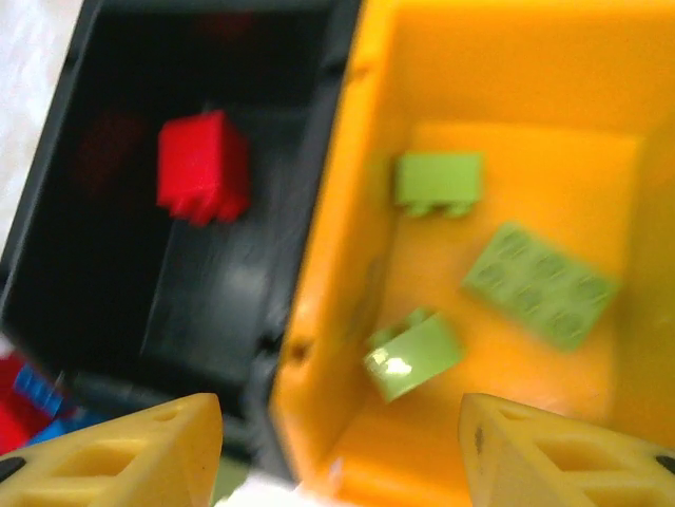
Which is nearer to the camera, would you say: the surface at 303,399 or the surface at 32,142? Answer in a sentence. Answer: The surface at 303,399 is the nearer one.
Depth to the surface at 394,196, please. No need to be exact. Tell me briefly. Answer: Roughly 178 millimeters from the viewpoint.
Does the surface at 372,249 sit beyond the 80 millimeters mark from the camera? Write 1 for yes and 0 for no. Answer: 1
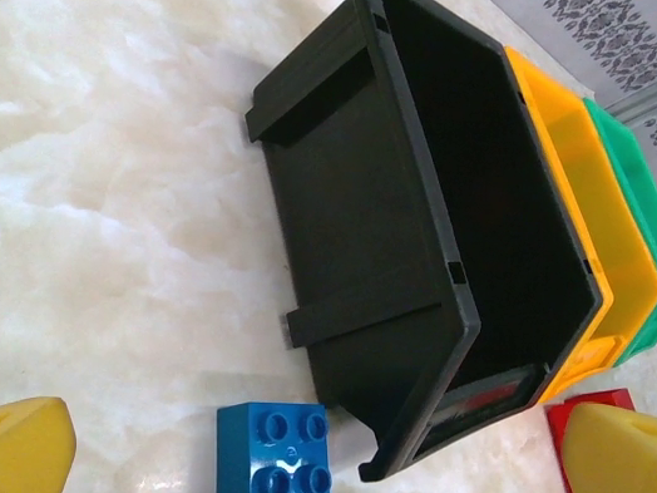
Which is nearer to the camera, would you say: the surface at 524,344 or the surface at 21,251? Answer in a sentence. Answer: The surface at 21,251 is the nearer one.
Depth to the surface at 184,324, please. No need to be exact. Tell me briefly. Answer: Roughly 167 millimeters from the viewpoint.
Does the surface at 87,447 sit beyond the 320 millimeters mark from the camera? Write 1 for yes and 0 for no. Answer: 0
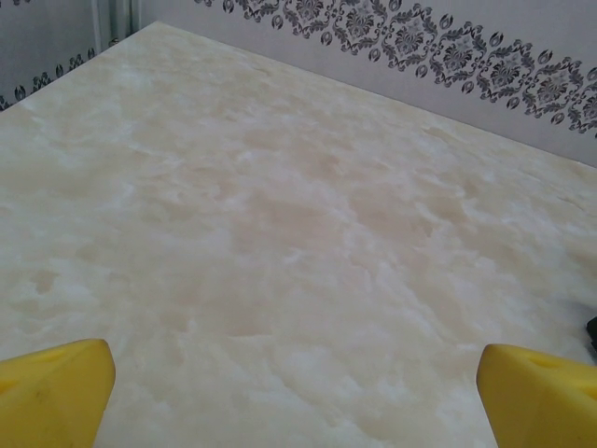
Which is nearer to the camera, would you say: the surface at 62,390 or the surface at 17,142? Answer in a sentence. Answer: The surface at 62,390 is the nearer one.
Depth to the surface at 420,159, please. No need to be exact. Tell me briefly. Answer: Roughly 368 millimeters from the viewpoint.
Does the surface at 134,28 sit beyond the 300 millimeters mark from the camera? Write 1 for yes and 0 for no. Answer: 1
